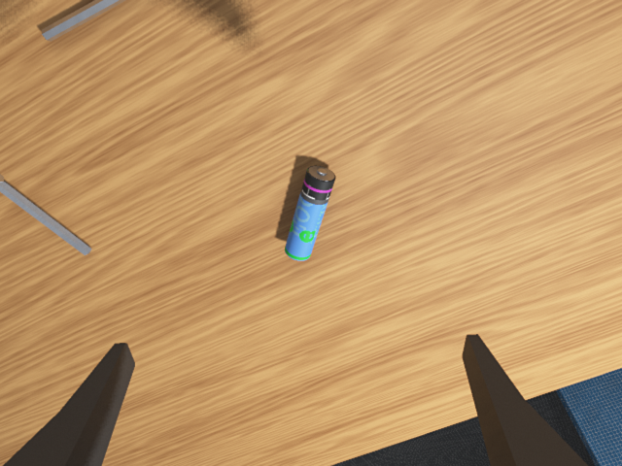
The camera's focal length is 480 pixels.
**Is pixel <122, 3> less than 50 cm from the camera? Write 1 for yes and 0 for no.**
1

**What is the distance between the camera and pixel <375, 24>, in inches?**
8 in

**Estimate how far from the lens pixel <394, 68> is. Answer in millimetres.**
207 mm

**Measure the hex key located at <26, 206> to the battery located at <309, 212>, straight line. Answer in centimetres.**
13 cm

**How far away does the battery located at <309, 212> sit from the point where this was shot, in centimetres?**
23 cm

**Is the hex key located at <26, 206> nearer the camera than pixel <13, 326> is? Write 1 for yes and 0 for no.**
1

